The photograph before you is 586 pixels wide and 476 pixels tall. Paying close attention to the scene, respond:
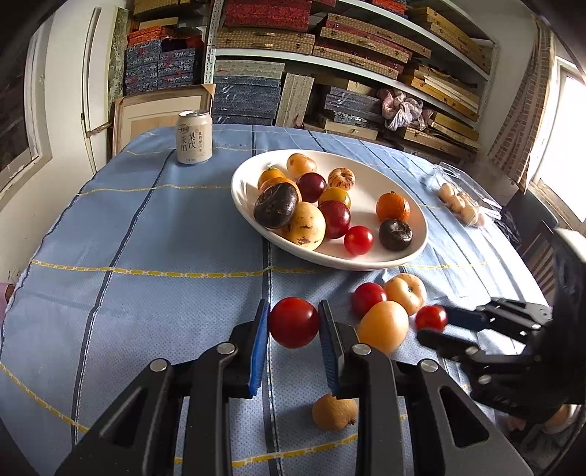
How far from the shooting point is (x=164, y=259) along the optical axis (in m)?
0.20

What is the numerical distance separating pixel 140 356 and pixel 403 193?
37.8cm

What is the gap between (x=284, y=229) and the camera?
19.4 cm

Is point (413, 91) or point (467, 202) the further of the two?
point (413, 91)

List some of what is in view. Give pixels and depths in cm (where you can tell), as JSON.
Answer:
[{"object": "clear packet", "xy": [463, 205]}, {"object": "pale blue tablecloth", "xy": [164, 238], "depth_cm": 21.4}, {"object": "drink can", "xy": [195, 136], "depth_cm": 30.6}, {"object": "oval white plate", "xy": [366, 172], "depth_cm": 35.2}]

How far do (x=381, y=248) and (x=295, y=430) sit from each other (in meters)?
0.20

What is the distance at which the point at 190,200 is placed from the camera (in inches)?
10.51

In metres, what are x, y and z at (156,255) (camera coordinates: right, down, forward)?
(-0.138, 0.007, 0.196)

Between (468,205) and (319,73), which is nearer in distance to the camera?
(468,205)

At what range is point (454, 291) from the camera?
228mm

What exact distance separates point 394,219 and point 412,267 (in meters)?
0.06

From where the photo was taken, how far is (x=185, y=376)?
0.07 m

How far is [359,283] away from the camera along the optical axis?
0.694 feet

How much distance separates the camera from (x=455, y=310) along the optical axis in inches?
5.96

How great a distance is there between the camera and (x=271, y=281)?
20.0 centimetres

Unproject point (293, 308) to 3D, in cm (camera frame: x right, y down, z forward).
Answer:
(0.0, 3.1, 11.2)

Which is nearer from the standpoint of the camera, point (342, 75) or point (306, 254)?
point (306, 254)

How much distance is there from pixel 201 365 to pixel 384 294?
15.1 centimetres
